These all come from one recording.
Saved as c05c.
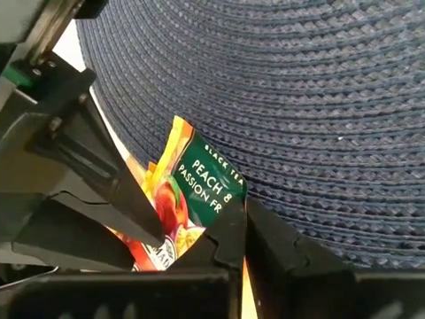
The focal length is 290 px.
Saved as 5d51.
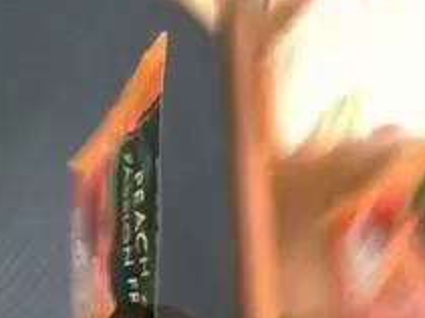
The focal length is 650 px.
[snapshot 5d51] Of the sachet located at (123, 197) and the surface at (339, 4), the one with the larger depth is the surface at (339, 4).
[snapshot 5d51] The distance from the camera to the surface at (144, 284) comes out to 11.3 cm.
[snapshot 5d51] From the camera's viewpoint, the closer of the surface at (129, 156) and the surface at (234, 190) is the surface at (129, 156).
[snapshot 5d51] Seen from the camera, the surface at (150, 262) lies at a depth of 11.3 cm.
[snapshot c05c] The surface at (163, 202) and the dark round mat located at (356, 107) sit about 8.8 cm from each other.
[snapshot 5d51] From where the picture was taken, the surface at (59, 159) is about 31.0 cm away.
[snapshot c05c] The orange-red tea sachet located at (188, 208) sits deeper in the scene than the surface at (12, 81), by 3.2 cm.
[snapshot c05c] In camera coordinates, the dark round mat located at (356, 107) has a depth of 8.9 cm.
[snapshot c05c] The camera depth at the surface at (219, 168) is 11.8 cm.
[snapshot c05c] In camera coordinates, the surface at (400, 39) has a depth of 8.0 cm.
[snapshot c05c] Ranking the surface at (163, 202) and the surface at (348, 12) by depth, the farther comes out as the surface at (163, 202).
